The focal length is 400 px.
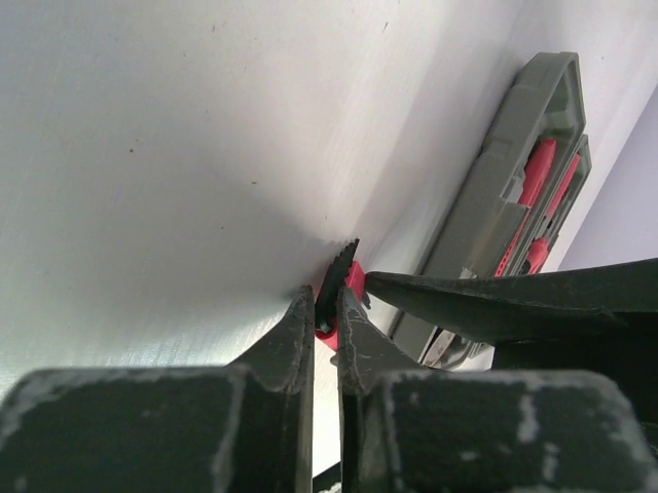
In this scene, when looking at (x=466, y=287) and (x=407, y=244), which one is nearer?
(x=466, y=287)

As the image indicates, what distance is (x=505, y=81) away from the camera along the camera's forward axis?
20.4 cm

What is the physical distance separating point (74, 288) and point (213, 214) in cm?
3.5

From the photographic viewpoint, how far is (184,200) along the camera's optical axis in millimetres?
96

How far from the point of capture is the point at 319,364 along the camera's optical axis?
0.092 meters

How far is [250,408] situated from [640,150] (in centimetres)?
92.6

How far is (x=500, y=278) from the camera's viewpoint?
0.157 m

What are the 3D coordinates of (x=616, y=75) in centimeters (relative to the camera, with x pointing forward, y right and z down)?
(40.3, 29.0, -17.5)

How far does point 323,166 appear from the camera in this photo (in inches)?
5.03

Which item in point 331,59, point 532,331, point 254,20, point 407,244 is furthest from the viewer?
point 407,244

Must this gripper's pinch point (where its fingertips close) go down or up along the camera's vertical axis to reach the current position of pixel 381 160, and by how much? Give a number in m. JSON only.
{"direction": "up", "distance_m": 0.051}

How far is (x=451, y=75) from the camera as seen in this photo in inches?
6.39

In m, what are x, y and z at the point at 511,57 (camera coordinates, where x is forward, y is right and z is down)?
(0.198, 0.089, -0.095)

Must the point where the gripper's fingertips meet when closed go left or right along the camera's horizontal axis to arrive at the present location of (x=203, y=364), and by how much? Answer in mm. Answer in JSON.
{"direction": "left", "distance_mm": 38}

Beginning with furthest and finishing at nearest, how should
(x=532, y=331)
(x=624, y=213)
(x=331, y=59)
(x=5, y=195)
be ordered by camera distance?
(x=624, y=213) > (x=532, y=331) > (x=331, y=59) > (x=5, y=195)

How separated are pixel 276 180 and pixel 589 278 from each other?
115 mm

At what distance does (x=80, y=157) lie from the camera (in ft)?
0.246

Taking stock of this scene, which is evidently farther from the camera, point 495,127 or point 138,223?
point 495,127

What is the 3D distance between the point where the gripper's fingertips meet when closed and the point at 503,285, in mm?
69

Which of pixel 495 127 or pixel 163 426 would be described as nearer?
pixel 163 426

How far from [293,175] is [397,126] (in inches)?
2.06

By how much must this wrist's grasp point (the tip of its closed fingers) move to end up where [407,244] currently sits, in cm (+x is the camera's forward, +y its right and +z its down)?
(5.1, 4.0, -2.0)

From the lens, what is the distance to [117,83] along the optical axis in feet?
0.243

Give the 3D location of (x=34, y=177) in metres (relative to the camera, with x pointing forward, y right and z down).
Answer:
(0.071, -0.053, -0.013)

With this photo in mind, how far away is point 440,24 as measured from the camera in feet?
0.464

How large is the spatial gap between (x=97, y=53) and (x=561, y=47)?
272 millimetres
